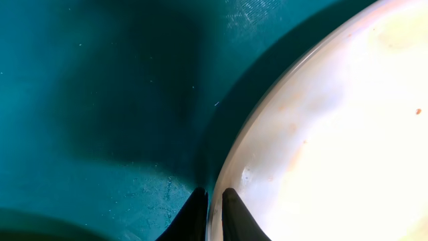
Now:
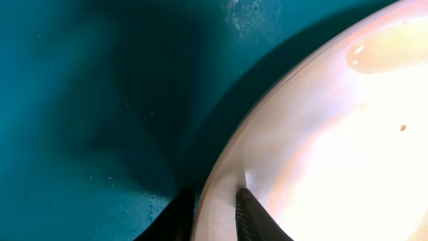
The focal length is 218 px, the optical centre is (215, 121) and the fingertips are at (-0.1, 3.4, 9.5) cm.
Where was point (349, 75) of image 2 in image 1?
[369, 53]
